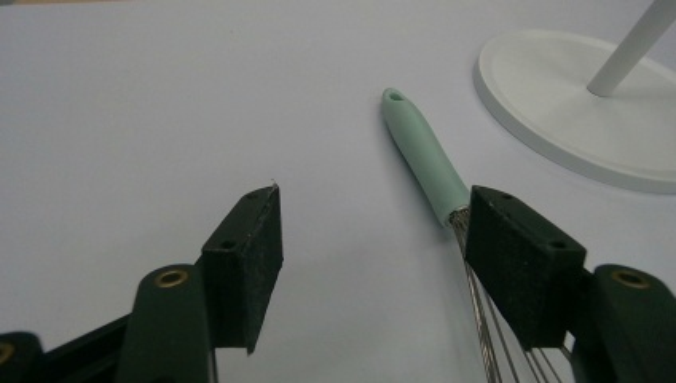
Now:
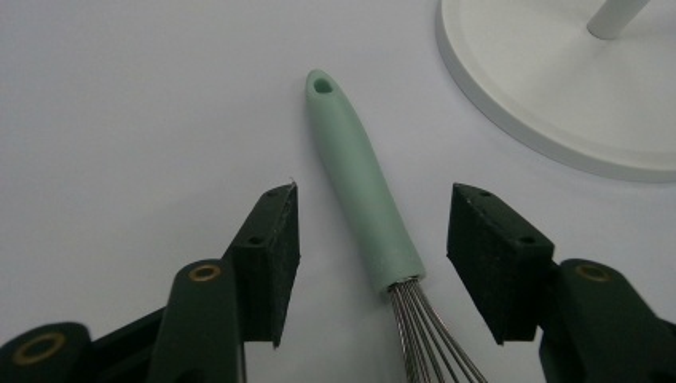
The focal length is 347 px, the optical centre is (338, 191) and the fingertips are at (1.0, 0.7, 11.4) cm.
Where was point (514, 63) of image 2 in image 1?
[534, 102]
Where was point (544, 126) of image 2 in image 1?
[560, 143]
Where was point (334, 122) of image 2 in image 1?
[406, 116]
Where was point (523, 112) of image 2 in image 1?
[544, 133]
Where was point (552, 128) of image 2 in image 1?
[566, 145]
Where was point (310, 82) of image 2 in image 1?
[386, 95]
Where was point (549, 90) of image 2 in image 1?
[561, 122]
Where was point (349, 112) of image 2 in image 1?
[417, 112]
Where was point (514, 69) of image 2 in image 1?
[534, 106]
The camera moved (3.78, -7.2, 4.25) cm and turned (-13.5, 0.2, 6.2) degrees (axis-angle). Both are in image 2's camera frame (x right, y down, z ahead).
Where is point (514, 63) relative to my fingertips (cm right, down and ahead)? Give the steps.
Match in image 1: (534, 102)
Lens distortion: small
Without the rotation = (534, 102) rotated by (13.5, -0.2, -6.2) degrees = (536, -16)
Parallax in y = -16 − 63 = -79 px
Pixels from centre = -16 − 191 = -207 px
Depth = (focal length × move down − pixels from centre × move ahead) ÷ parallax = (347 × (-7.2) − (-207) × 4.25) ÷ (-79) = (-2498.4 − (-879.75)) ÷ (-79) = -1618.65 ÷ (-79) = 20.5 cm
Right of the camera ≈ 10.5 cm
Down from the camera ≈ -7.7 cm
Offset = (right, down, depth) − fingertips = (10.5, -7.7, 20.5) − (1.0, 0.7, 11.4) = (9.5, -8.4, 9.1) cm
Would closing now pinch that exact spot? no
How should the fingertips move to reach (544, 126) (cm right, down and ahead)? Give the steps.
Match in image 1: (560, 143)
Lens distortion: small
Without the rotation = (560, 143) rotated by (13.5, -0.2, -6.2) degrees = (563, 29)
Parallax in y = 29 − 126 = -97 px
Pixels from centre = 29 − 191 = -162 px
Depth = (focal length × move down − pixels from centre × move ahead) ÷ parallax = (347 × (-7.2) − (-162) × 4.25) ÷ (-97) = (-2498.4 − (-688.5)) ÷ (-97) = -1809.9 ÷ (-97) = 18.7 cm
Right of the camera = (x − centre x) × depth ÷ focal length = (544 − 338) × 18.7 ÷ 347 = 11.1 cm
Down from the camera = (y − centre y) × depth ÷ focal length = (126 − 191) × 18.7 ÷ 347 = -3.5 cm
Offset = (right, down, depth) − fingertips = (11.1, -3.5, 18.7) − (1.0, 0.7, 11.4) = (10.1, -4.2, 7.3) cm
Would closing now pinch that exact spot? no
